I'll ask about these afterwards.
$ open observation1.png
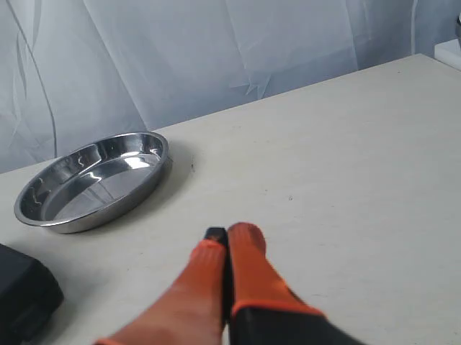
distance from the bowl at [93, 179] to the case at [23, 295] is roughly 10.8 inches
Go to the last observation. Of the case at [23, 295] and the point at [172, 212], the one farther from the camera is the point at [172, 212].
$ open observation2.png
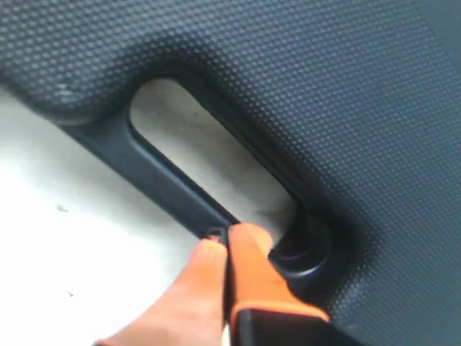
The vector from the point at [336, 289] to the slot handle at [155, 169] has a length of 3.2 inches.
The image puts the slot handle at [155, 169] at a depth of 4.5 inches.
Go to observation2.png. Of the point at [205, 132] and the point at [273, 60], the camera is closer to the point at [273, 60].
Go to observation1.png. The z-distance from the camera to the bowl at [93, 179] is 23.6 inches.
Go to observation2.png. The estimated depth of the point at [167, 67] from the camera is 4.0 inches.
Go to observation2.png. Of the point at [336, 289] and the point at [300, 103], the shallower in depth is the point at [300, 103].
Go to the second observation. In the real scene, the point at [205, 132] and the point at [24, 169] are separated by 2.9 inches, point to point.
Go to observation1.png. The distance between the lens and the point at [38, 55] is 26.6 inches.
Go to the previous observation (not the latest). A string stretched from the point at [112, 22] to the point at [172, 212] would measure 15.4 inches.
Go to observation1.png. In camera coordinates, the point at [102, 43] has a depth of 26.2 inches.
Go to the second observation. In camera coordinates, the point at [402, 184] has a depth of 5.0 inches.
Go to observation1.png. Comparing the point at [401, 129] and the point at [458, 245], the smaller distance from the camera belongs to the point at [458, 245].
